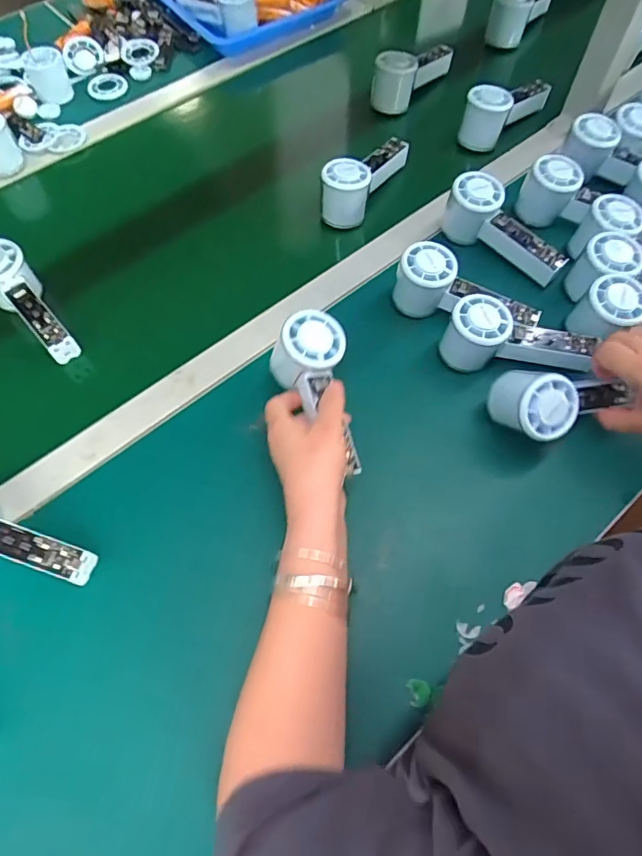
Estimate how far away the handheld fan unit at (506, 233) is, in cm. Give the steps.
Opposite edges: (446, 201), (568, 261)
True span: about 15.7 cm
Span in the image = sqrt((568 - 446)^2 + (261 - 201)^2) = 136 px
Focal length: about 500 px
Depth = focal length * true span / span in the image = 500 * 15.7 / 136 = 57.7 cm
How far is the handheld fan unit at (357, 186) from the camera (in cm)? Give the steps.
Opposite edges: (395, 137), (328, 227)
True span: about 13.9 cm
Span in the image = sqrt((395 - 328)^2 + (227 - 137)^2) = 112 px
Depth = focal length * true span / span in the image = 500 * 13.9 / 112 = 62.1 cm
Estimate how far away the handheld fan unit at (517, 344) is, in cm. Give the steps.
Opposite edges: (439, 306), (591, 360)
True span: about 16.4 cm
Span in the image = sqrt((591 - 439)^2 + (360 - 306)^2) = 161 px
Depth = focal length * true span / span in the image = 500 * 16.4 / 161 = 50.9 cm
